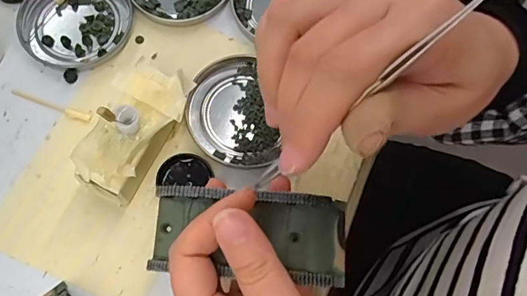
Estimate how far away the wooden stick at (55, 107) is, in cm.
30.3
